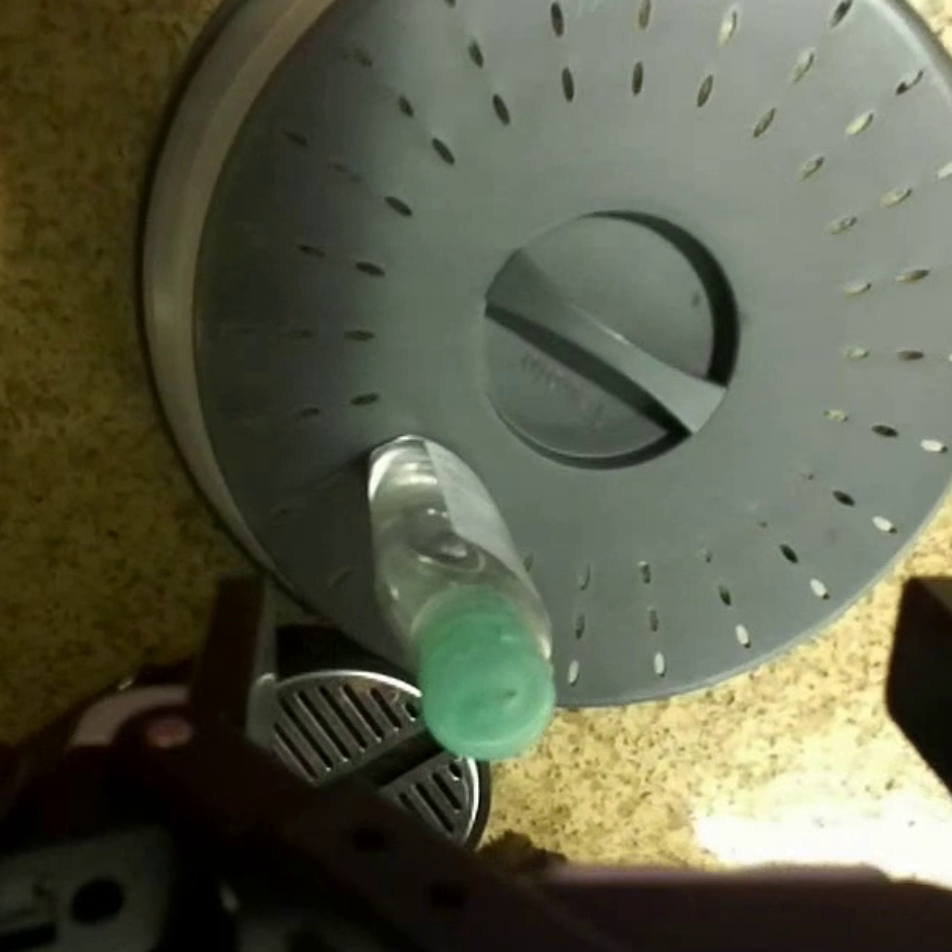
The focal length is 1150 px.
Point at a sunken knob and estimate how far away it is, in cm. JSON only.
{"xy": [594, 360], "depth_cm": 29.1}
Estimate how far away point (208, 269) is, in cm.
28.2
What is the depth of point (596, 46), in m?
0.268
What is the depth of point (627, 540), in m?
0.308
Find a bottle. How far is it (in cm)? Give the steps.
Location: (454, 572)
Endpoints: (386, 623), (526, 573)
Size in the image = √((526 - 386)² + (623 - 573)²) = 149 px
Physical size ≈ 2.9 cm
Depth = focal length × physical size / size in the image = 1150 × 2.9 / 149 = 22.4 cm
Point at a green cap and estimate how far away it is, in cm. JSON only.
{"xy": [485, 676], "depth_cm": 19.4}
